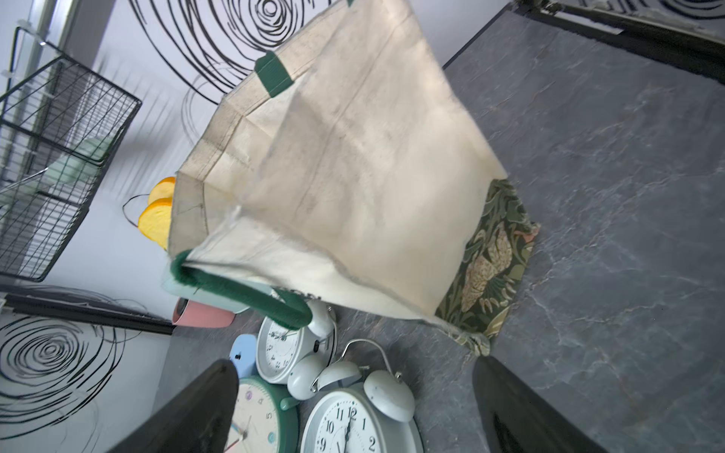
farther object (the spot at (134, 346) | the spot at (90, 27)): spot at (134, 346)
the spot at (226, 197) rearward offset from the spot at (399, 378) (inches): 4
the spot at (500, 36) compared to the spot at (144, 334), nearer: spot at (500, 36)
the spot at (134, 346)–the spot at (399, 378) distance (inches): 36
the spot at (521, 342) depth value (inches): 8
measured distance the spot at (521, 342) to the spot at (90, 27) (inches): 24
